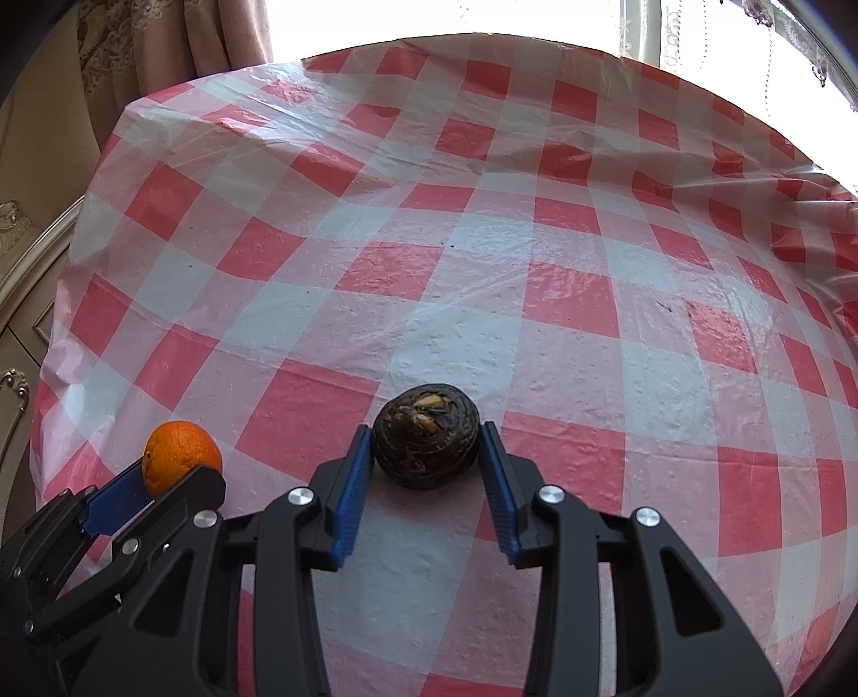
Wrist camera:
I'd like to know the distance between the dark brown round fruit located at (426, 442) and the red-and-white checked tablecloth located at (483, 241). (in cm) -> They're about 16.1 centimeters apart.
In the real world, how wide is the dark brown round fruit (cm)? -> I'd estimate 3.7 centimeters.
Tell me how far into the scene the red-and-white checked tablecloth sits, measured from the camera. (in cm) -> The red-and-white checked tablecloth sits about 22.0 centimeters away.
